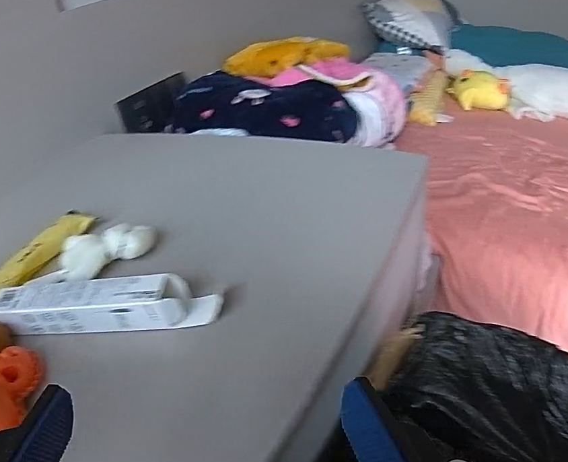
### From where this photo was taken, how far away is point <115, 241> in inches?
11.6 inches.

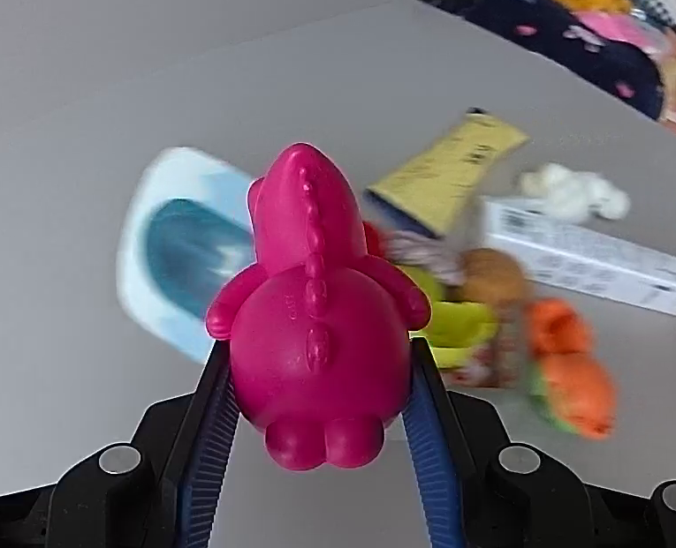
### From where this photo was taken, how far away is point <444, 260> in inches?
9.8 inches.

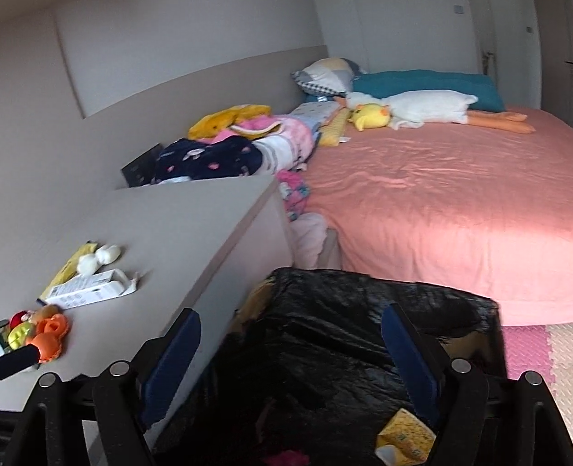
### From where this photo was taken, how far away is point <89, 223> in inches?
20.3 inches.

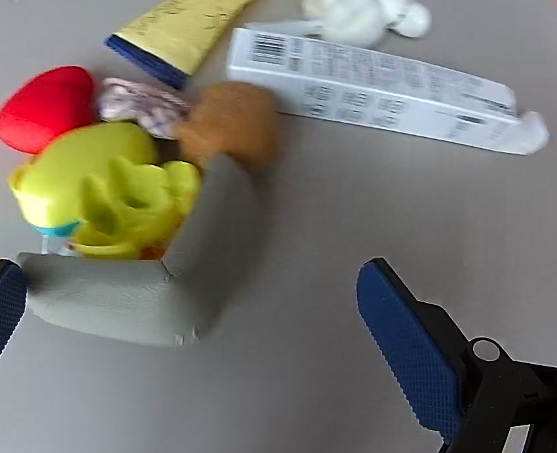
### From where this photo was taken, how far away is point <164, 413> in inches?
4.7 inches.

